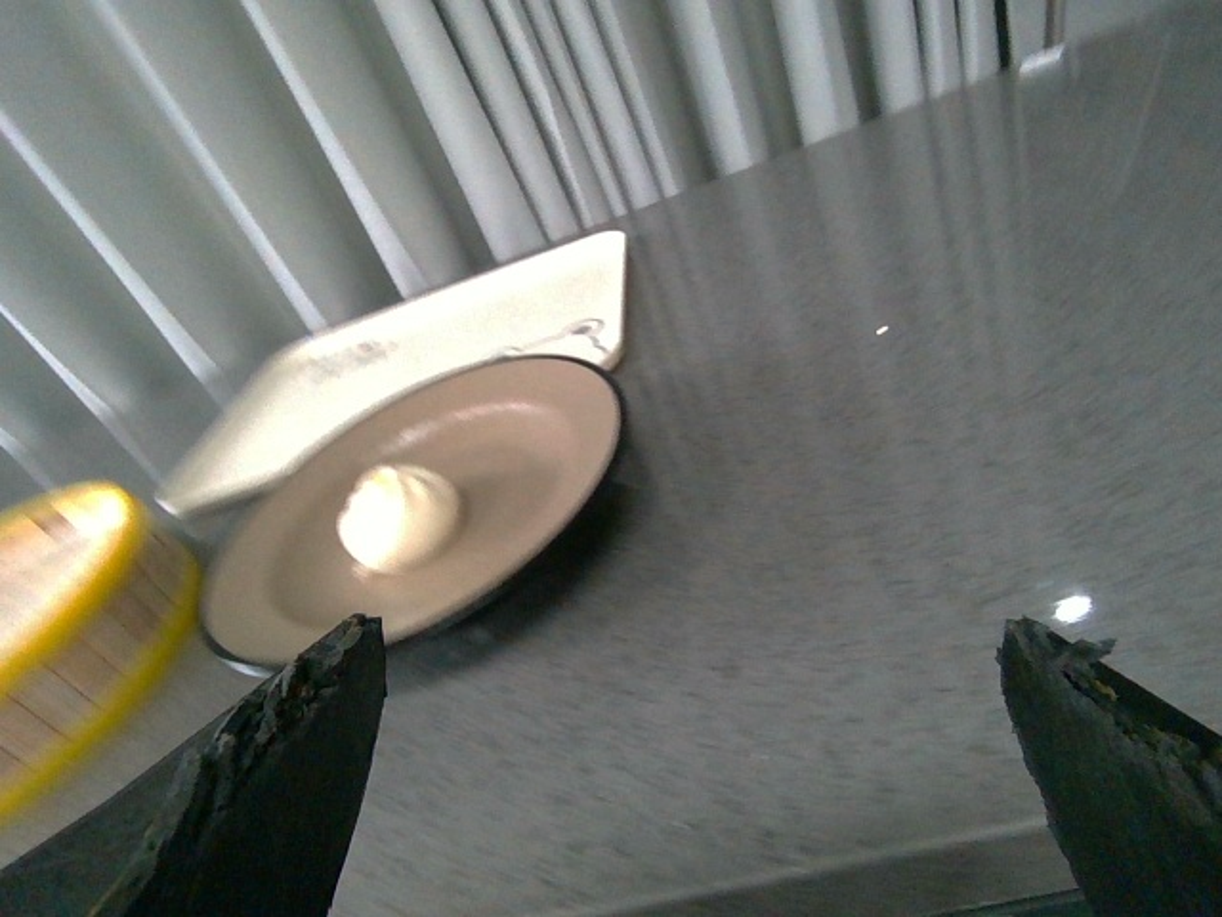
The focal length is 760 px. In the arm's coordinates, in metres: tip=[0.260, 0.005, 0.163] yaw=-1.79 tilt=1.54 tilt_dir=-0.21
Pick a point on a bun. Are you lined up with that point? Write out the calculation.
Bun: pixel (396, 514)
Spot straight below the gripper: below the picture
Offset right in the picture ≈ -0.144 m
Offset up in the picture ≈ 0.209 m
Picture right, in the arm's axes = (cos(yaw), sin(yaw)) = (cos(-1.79), sin(-1.79)) = (-0.217, -0.976)
Picture up, in the arm's axes = (-sin(yaw), cos(yaw)) = (0.976, -0.217)
Move = offset right × picture right + offset up × picture up = -0.144 × (-0.217, -0.976) + 0.209 × (0.976, -0.217) = (0.235, 0.095) m
Target = tip + move = (0.260, 0.005) + (0.235, 0.095) = (0.495, 0.100) m
Length of the move = √(0.235² + 0.095²) = 0.253 m
Lined up (within 0.02 m)? 0.253 ≥ 0.02, so no
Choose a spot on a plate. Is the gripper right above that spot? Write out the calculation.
Plate: pixel (514, 459)
Spot straight below the gripper: below the picture
Offset right in the picture ≈ -0.103 m
Offset up in the picture ≈ 0.272 m
Picture right, in the arm's axes = (cos(yaw), sin(yaw)) = (cos(-1.79), sin(-1.79)) = (-0.217, -0.976)
Picture up, in the arm's axes = (-sin(yaw), cos(yaw)) = (0.976, -0.217)
Move = offset right × picture right + offset up × picture up = -0.103 × (-0.217, -0.976) + 0.272 × (0.976, -0.217) = (0.288, 0.042) m
Target = tip + move = (0.260, 0.005) + (0.288, 0.042) = (0.548, 0.047) m
Length of the move = √(0.288² + 0.042²) = 0.291 m
Lined up (within 0.02 m)? 0.291 ≥ 0.02, so no
